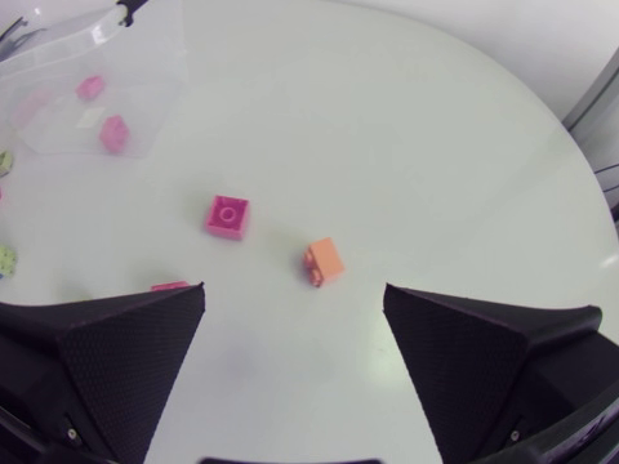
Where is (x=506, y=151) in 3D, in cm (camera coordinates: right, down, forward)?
(28.8, -11.3, 34.6)

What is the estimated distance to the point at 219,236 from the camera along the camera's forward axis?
0.854 feet

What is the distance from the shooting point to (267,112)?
325 mm

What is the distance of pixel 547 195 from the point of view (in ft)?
1.065

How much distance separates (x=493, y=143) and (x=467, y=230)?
0.544 ft

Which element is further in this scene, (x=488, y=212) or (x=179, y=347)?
(x=488, y=212)

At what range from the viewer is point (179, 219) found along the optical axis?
0.262 meters

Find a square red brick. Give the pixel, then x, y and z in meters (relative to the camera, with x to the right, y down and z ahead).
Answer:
(228, 214), at (-0.071, -0.015, 0.252)

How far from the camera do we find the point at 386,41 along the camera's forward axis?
0.424 metres

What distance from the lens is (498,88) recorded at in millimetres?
414

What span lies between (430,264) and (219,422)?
0.778 feet

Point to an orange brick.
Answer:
(323, 262)

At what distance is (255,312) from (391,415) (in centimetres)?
15.0

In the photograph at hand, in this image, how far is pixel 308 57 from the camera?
14.96 inches

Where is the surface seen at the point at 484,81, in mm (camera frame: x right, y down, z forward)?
(324, -268, 415)

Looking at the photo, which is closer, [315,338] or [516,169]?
[315,338]

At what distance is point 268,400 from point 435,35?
668 millimetres

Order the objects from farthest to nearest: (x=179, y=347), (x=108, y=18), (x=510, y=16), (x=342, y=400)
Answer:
(x=510, y=16) → (x=342, y=400) → (x=108, y=18) → (x=179, y=347)

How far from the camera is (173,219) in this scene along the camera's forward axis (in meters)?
0.262
